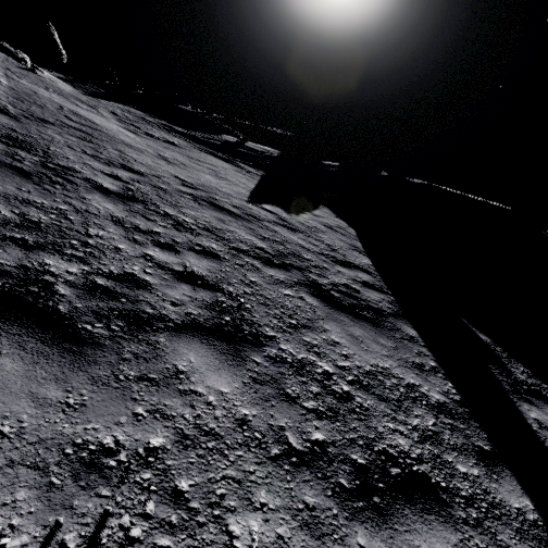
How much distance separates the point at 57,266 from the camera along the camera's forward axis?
12.4 ft

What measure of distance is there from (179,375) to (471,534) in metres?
2.62

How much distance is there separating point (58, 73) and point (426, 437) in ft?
98.4

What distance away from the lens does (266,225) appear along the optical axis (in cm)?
861

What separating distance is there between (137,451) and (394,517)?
6.18ft

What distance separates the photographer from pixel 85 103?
15246 millimetres

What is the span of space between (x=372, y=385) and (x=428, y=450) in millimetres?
859

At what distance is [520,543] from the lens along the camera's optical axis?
8.93 ft

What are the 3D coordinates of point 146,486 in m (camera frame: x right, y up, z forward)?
(-0.75, -1.26, 2.11)

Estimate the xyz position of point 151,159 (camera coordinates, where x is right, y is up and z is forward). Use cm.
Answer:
(-364, 344, 1057)

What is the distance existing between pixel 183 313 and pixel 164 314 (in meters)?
0.21

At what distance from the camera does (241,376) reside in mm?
3285

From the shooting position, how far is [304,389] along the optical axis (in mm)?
3448

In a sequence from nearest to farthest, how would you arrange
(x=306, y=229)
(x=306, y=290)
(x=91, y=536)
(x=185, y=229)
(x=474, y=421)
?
(x=91, y=536) < (x=474, y=421) < (x=306, y=290) < (x=185, y=229) < (x=306, y=229)

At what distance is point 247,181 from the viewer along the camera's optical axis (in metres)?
13.5

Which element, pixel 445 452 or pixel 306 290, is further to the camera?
pixel 306 290

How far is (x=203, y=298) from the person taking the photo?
4.33 metres

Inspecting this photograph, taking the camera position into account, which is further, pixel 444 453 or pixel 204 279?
pixel 204 279

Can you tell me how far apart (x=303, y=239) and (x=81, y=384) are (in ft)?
22.1

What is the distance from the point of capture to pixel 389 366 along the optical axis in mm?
4499

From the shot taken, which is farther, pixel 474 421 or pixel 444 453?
pixel 474 421

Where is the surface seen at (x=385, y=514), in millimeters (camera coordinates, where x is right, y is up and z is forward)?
(816, -1756, 2515)

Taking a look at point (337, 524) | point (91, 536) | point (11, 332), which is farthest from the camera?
point (11, 332)
